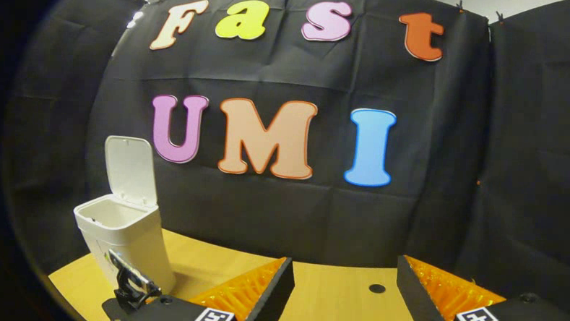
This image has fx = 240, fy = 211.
Question: Work out how far the spot at pixel (201,190) is from the camera's viewpoint. Answer in a sentence.
Answer: The z-distance from the camera to the spot at pixel (201,190) is 36.5 inches.

Question: What is the depth value of the spot at pixel (274,172)? Answer in a sentence.
Answer: From the lens, the spot at pixel (274,172) is about 33.9 inches away.

Question: Give the 3D distance separating the spot at pixel (387,23) and the spot at pixel (201,190). Answer in a sentence.
Answer: The real-world distance between the spot at pixel (387,23) and the spot at pixel (201,190) is approximately 43.0 inches.

Question: Tell me how far it is between the spot at pixel (472,71) and the spot at pixel (510,217). Answer in a sentence.
Answer: Measured point to point, the spot at pixel (472,71) and the spot at pixel (510,217) are 27.5 inches apart.

